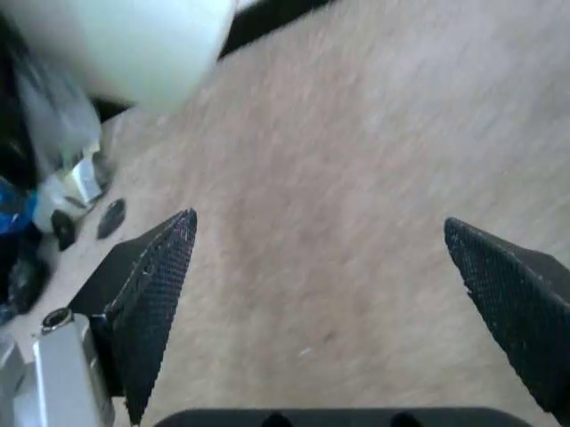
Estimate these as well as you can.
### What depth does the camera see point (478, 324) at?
0.21m

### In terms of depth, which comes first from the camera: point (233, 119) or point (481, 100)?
point (481, 100)

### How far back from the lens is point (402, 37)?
0.39m

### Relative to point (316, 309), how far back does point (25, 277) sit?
0.23m

